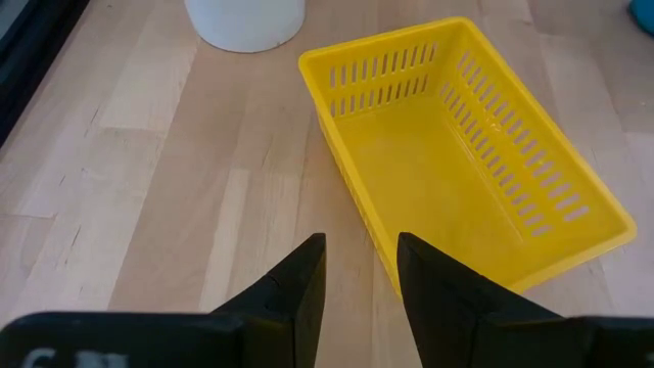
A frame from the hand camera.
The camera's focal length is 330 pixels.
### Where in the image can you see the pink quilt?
No pink quilt in view, so I can't say.

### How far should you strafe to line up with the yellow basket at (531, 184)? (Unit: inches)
My estimate is 4.2 in to the right.

